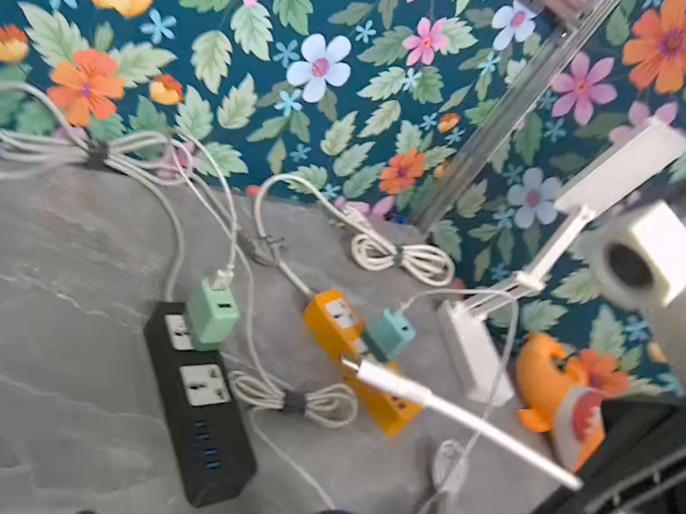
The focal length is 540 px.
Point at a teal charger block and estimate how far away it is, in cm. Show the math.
Position in the image: (213, 307)
Opposite edges: (193, 339), (229, 288)
Apparent size = √((229 − 193)² + (339 − 288)²) = 62 px
Physical size ≈ 4.9 cm
Depth = focal length × physical size ÷ apparent size = 540 × 4.9 ÷ 62 = 42.7 cm
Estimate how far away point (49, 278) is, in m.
0.47
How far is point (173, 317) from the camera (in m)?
0.47
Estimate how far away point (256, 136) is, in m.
0.70
